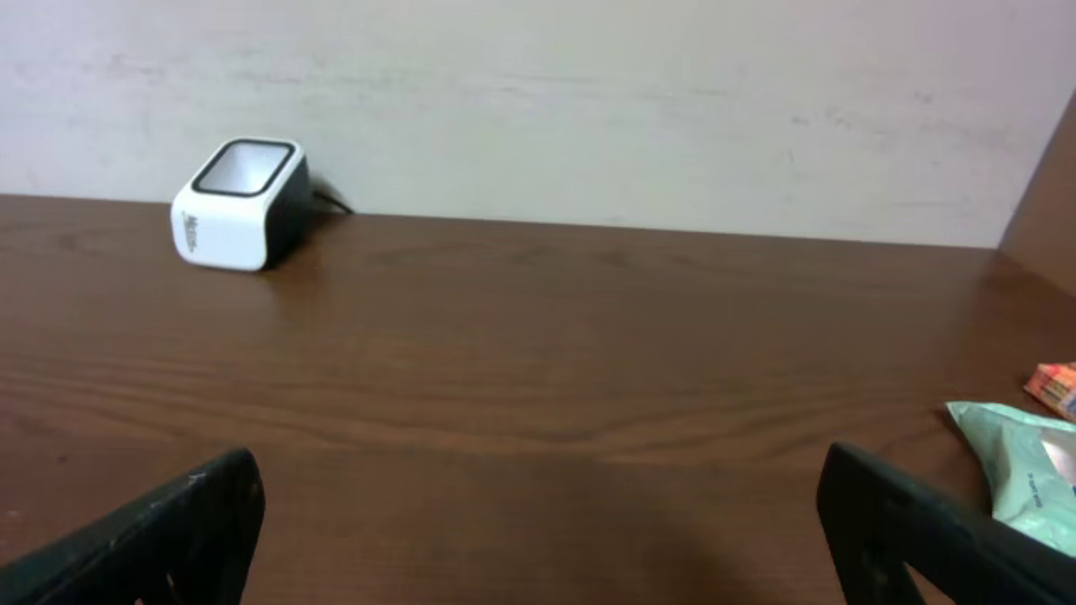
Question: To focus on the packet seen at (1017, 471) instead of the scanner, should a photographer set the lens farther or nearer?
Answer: nearer

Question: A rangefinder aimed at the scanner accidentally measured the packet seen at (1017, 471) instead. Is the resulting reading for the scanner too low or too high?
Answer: too low

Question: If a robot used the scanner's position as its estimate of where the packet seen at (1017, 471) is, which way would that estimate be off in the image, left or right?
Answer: left

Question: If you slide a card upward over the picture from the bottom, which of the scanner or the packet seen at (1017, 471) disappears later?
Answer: the scanner

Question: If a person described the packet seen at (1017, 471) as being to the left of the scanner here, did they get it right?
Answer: no

